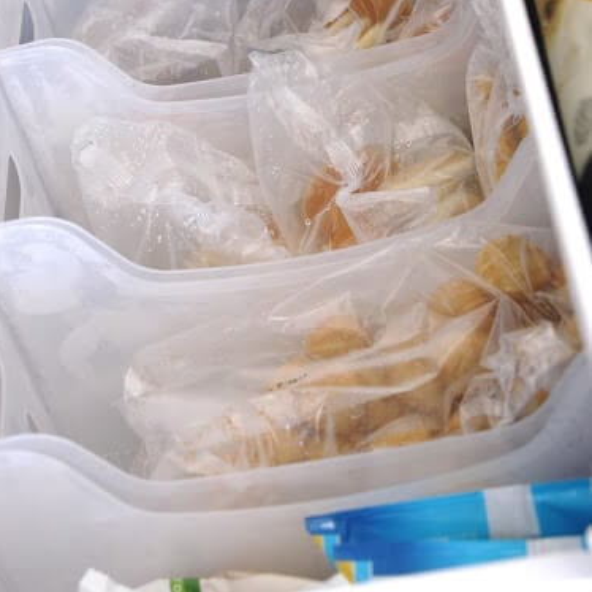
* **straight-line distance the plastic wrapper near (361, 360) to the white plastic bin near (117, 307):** 0.156 metres.
